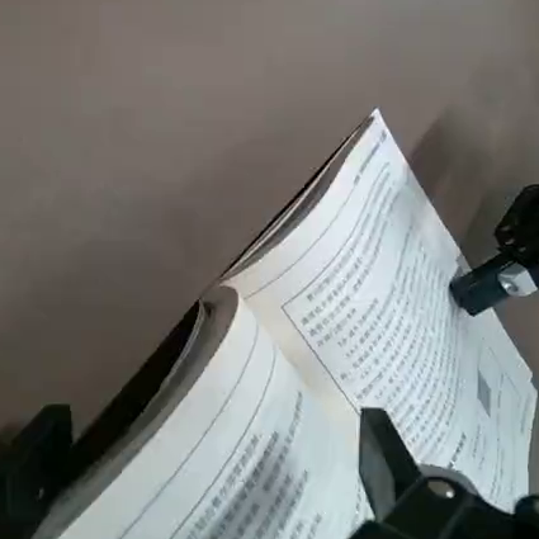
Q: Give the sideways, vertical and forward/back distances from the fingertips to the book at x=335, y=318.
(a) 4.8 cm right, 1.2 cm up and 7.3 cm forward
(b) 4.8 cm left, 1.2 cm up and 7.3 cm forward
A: (a)
